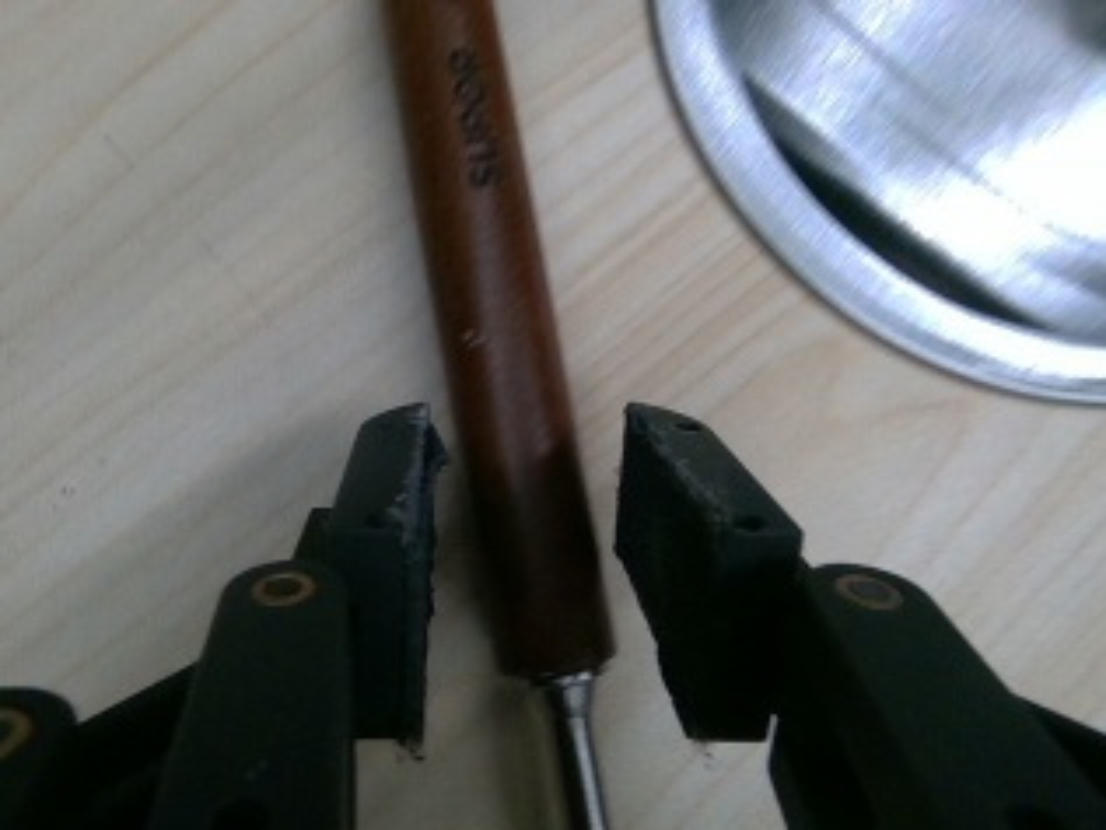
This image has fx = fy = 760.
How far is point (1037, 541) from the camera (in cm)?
12.3
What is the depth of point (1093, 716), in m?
0.12
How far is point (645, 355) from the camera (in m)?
0.12
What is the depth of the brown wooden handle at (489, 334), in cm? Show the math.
Real span: about 1.7 cm
Edges: (444, 343), (554, 323)
Span in pixels = sqrt((554 - 444)^2 + (343 - 323)^2) = 112 px
Distance = focal length * real span / span in pixels = 760 * 1.7 / 112 = 11.5 cm
